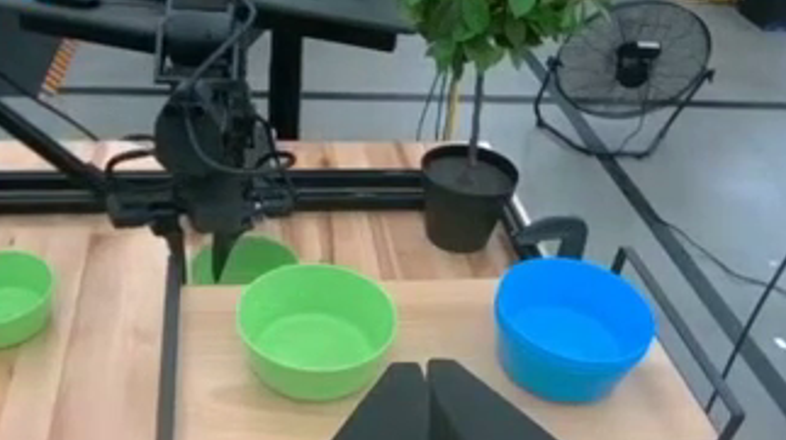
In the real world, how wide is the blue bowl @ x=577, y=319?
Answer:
4.5 inches
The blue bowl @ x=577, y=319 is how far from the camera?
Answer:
24.7 inches
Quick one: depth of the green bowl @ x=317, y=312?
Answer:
24.9 inches
